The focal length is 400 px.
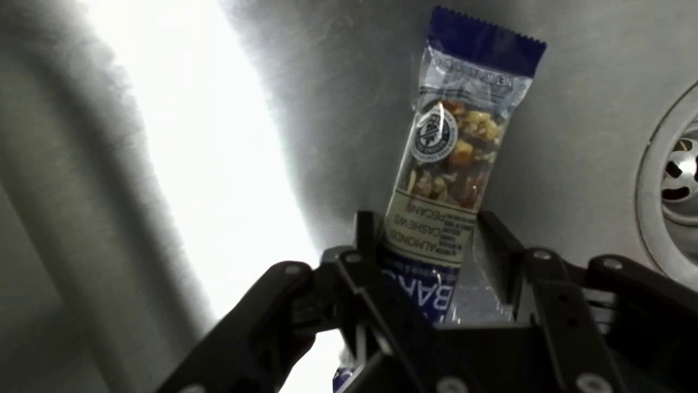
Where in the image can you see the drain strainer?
(679,178)

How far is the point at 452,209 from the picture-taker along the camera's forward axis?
147mm

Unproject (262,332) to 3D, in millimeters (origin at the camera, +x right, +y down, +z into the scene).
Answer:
(-22, 33, 94)

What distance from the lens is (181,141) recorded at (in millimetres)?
161

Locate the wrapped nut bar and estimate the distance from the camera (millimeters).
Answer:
[458,147], 143 millimeters

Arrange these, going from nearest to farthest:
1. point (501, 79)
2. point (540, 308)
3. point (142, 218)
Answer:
point (540, 308) → point (501, 79) → point (142, 218)

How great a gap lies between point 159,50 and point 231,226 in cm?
7.5

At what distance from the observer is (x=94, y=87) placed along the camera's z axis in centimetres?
15.7

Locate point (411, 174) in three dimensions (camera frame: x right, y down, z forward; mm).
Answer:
(22, -7, 148)

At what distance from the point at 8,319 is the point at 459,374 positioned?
19.5 cm

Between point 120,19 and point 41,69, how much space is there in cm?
3.8

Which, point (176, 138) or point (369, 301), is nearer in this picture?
point (369, 301)

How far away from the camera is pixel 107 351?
175mm

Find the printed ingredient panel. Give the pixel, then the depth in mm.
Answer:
(429, 226), 147 mm

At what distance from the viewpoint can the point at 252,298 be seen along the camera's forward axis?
0.345 feet

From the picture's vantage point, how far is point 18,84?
156 mm

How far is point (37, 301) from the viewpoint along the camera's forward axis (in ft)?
0.56

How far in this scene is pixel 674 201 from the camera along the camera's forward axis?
18.3 centimetres

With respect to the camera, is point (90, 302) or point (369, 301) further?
point (90, 302)

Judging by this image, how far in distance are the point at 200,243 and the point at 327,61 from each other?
0.300 ft
